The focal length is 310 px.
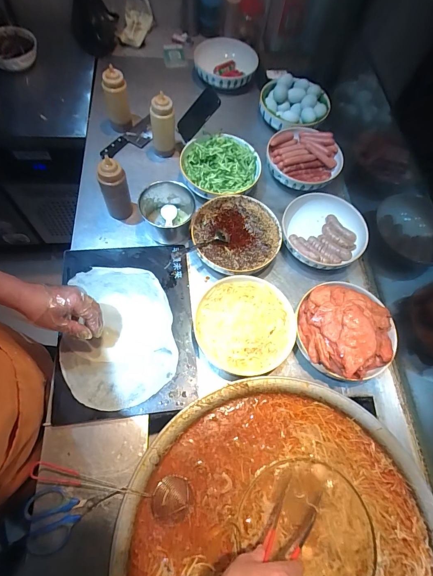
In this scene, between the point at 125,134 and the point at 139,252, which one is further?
the point at 125,134

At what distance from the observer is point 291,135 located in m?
0.954

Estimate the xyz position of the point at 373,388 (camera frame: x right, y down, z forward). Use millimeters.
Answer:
(360, 231, 721)

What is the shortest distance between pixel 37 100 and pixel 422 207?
3.912 feet

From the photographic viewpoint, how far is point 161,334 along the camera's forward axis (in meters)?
0.705

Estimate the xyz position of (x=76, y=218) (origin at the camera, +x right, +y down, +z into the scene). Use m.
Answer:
(-0.382, -0.191, 0.838)

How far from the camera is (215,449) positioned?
0.604m

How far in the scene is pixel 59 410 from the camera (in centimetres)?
62.3

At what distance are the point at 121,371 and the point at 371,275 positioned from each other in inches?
26.92

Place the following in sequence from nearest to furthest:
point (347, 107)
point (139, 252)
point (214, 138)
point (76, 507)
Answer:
point (76, 507)
point (139, 252)
point (214, 138)
point (347, 107)

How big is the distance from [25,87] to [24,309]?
89.1cm

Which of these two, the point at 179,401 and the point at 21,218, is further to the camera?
the point at 21,218

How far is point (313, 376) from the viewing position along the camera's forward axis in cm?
72.5

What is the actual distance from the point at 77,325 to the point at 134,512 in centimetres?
34.3

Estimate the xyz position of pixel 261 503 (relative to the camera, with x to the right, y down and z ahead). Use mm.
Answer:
(83, 397, 575)

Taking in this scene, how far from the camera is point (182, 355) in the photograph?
690mm

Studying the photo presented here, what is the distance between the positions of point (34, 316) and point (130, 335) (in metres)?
0.226

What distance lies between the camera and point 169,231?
2.727 feet

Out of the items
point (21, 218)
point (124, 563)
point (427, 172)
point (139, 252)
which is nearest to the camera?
point (124, 563)

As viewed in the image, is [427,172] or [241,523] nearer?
[241,523]

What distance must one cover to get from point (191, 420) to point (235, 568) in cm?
24.2

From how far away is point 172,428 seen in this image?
597 mm

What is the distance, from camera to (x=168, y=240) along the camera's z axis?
82.5 cm
